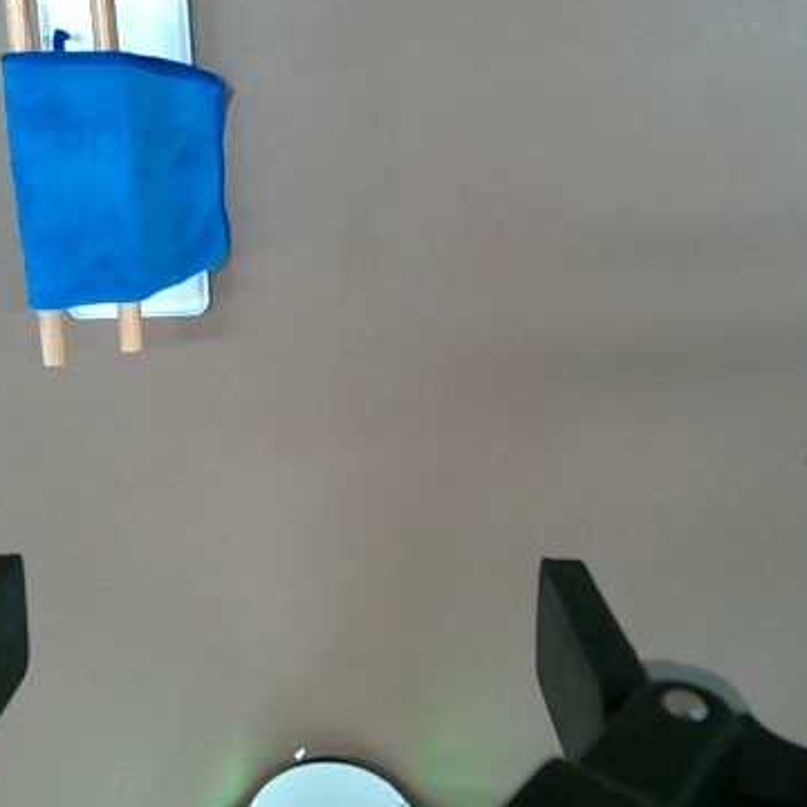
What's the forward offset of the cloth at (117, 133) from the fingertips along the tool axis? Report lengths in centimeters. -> 36.5
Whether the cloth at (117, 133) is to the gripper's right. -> no
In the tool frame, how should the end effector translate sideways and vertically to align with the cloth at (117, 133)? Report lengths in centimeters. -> left by 12.1; up by 12.0
